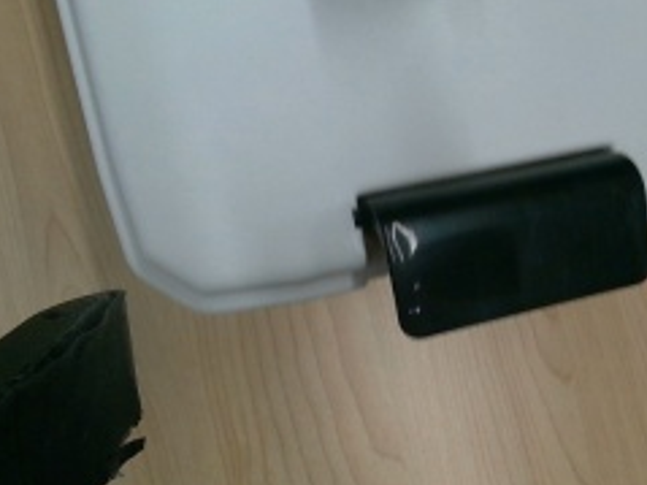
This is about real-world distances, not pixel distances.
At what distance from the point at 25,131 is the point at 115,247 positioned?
0.206 ft

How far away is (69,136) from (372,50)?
0.182 metres

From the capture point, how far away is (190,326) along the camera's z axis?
0.275m

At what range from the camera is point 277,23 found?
5.46 inches

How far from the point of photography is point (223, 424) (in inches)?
10.85

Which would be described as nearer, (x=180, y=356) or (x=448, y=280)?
(x=448, y=280)

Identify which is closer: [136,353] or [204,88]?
[204,88]

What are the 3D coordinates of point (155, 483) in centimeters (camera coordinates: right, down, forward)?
(-7.7, 11.1, 27.1)

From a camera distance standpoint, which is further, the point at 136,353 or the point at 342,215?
the point at 136,353

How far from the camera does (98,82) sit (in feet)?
0.442

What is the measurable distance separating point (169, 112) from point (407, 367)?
0.625ft

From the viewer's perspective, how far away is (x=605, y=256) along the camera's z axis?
0.133 meters

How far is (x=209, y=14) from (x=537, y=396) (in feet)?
0.799

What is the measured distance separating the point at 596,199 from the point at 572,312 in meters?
0.181

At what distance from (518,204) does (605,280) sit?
1.10 inches

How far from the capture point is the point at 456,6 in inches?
5.68

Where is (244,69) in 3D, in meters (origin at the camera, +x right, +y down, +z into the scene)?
(-0.017, -0.039, 0.137)

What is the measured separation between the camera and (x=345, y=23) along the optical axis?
141 mm

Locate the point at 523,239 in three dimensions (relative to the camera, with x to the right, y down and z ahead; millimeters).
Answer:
(46, -1, 132)

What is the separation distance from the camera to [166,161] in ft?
0.443

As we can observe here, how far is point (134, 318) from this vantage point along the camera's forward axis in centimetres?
27.4
